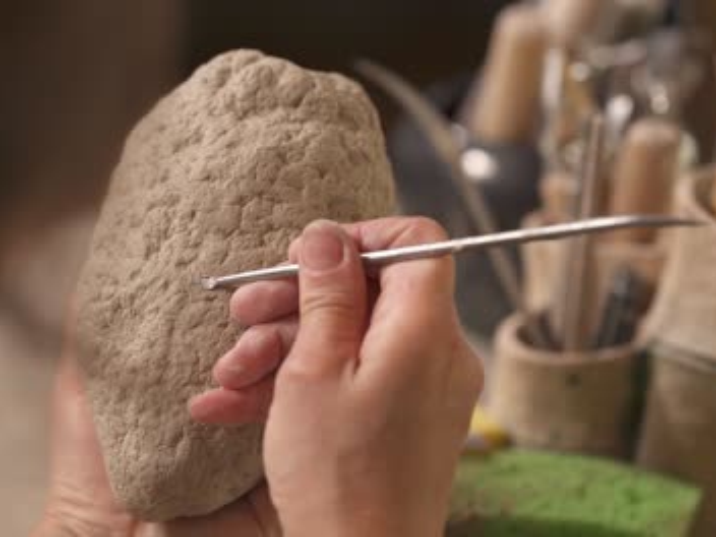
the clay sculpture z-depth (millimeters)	619
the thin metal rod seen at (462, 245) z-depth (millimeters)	573
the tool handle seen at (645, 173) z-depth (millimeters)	818
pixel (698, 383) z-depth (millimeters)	740
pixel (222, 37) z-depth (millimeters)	652
